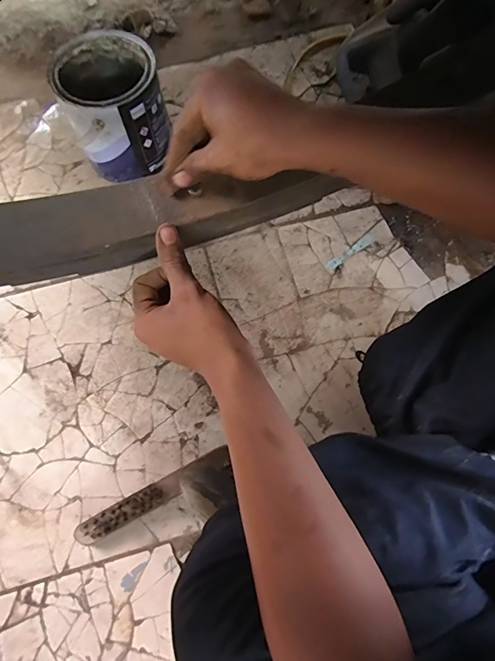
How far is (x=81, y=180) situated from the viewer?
2.132 feet

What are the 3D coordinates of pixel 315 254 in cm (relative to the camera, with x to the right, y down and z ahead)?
(10.8, -12.0, 62.5)

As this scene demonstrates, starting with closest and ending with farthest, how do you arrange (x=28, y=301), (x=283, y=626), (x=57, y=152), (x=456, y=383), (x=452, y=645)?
1. (x=283, y=626)
2. (x=452, y=645)
3. (x=456, y=383)
4. (x=28, y=301)
5. (x=57, y=152)

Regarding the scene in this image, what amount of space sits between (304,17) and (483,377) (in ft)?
2.457

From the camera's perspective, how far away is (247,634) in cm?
27.0

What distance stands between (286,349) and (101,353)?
0.270 m

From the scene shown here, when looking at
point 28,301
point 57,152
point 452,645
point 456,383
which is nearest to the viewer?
point 452,645

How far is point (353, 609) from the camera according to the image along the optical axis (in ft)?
0.816

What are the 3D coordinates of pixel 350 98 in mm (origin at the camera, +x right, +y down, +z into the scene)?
(181, -409, 695)

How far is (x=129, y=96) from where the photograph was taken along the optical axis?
1.747ft

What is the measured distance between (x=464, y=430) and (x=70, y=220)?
428 millimetres

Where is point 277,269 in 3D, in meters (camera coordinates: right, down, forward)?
(0.047, -0.095, 0.616)

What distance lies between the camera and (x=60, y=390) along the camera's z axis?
55.4cm

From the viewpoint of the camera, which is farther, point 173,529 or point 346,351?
point 346,351

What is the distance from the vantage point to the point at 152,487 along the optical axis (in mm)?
485

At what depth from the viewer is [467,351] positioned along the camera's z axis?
421 mm

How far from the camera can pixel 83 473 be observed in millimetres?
519

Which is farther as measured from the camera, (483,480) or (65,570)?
(65,570)

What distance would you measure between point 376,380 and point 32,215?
0.403 metres

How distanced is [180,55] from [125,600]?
2.891 feet

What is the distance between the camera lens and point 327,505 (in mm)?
285

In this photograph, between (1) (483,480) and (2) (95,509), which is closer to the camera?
(1) (483,480)
